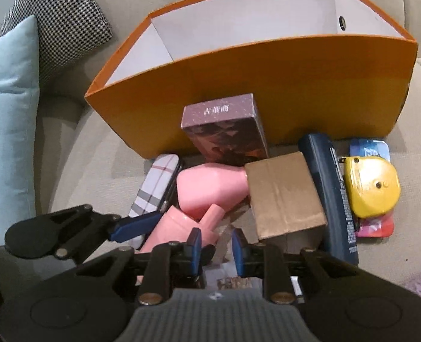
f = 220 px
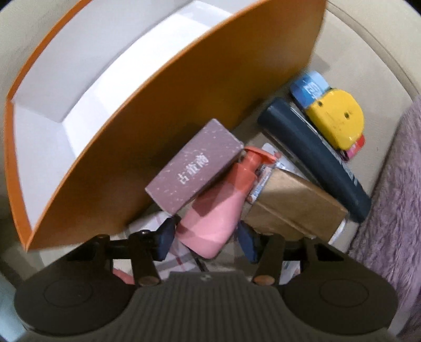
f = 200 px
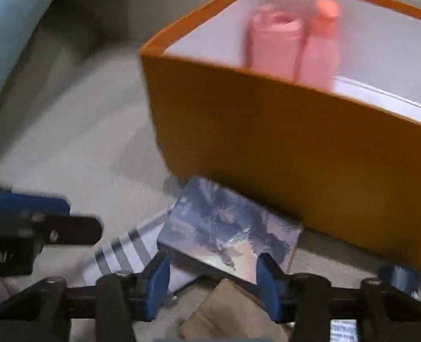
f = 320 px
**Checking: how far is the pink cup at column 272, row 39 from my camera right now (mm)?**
285

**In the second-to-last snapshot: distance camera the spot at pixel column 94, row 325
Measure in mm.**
34

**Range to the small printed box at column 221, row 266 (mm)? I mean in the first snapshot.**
183

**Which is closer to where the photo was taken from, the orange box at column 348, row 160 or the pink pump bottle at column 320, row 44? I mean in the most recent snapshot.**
orange box

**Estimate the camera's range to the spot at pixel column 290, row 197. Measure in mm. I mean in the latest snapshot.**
210

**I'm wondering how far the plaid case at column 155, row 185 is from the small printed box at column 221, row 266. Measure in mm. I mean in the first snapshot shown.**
107

